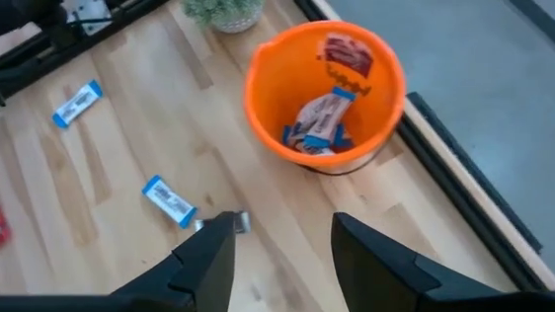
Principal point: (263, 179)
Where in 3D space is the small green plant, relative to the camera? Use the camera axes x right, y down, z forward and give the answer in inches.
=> [-2.8, -9.1, 18.2]
